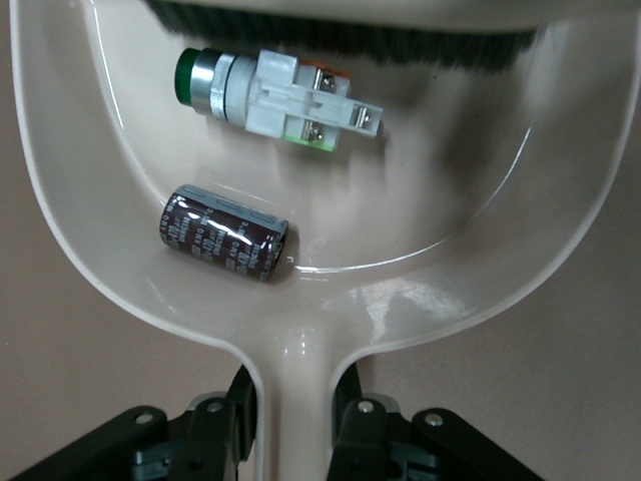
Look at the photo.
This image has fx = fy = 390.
- Estimate the distance between the camera and the dustpan located at (421, 230).
- 197 mm
- Estimate the distance between the camera and the dark cylinder located at (225, 233).
- 183 mm
- Estimate the distance between the camera and the point at (338, 206).
- 200 mm
